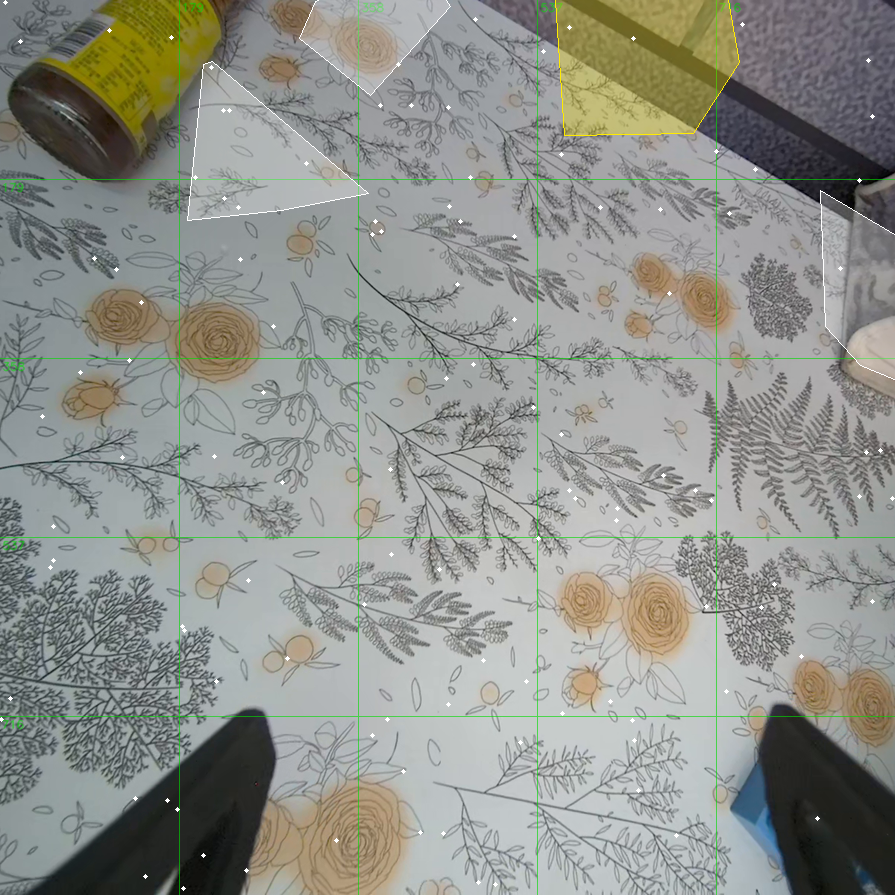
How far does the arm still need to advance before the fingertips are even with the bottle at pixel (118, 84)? 202 millimeters
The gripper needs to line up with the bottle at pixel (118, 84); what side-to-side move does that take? left 171 millimeters
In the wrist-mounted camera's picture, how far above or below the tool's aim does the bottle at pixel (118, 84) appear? up 121 millimeters
